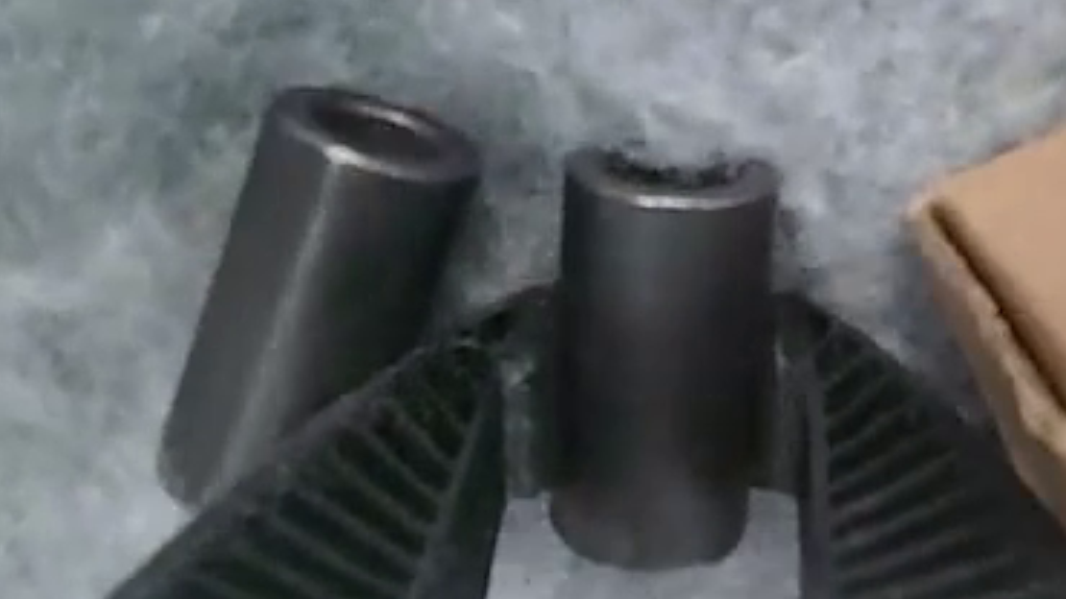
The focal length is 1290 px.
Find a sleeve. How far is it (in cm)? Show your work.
Location: (661, 275)
Endpoints: (648, 570), (671, 164)
Span in the image = sqrt((671 - 648)**2 + (570 - 164)**2) = 407 px
Physical span ~ 3.8 cm
Depth = focal length * physical span / span in the image = 1290 * 3.8 / 407 = 12.0 cm
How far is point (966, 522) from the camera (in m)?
0.099
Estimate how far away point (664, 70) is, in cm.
11.1
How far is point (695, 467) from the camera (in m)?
0.115
